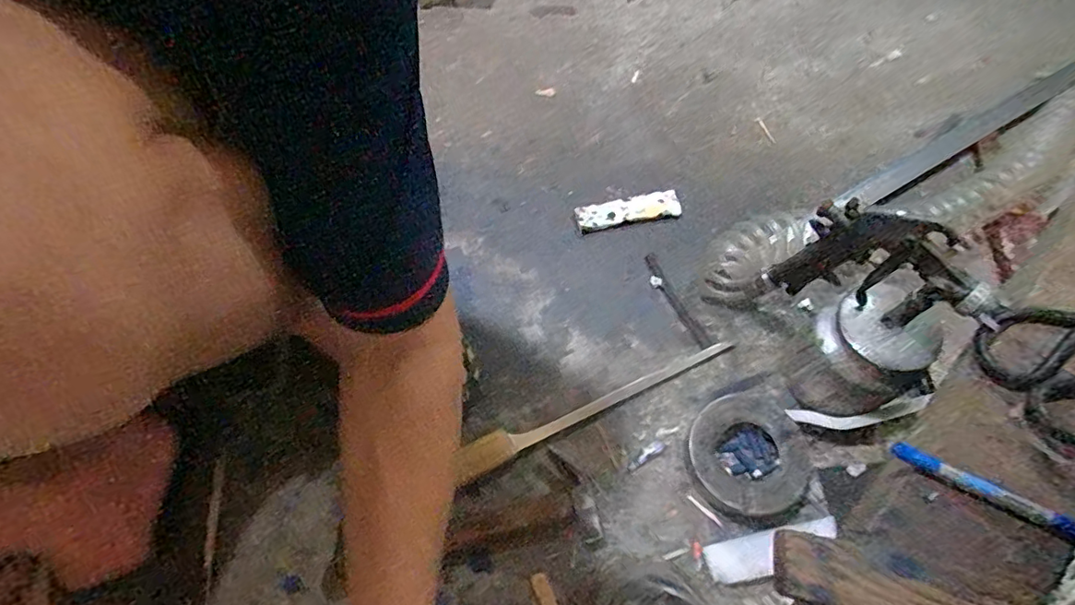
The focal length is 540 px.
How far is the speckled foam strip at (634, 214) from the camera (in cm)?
67.0
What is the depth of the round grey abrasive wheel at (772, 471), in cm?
51.9
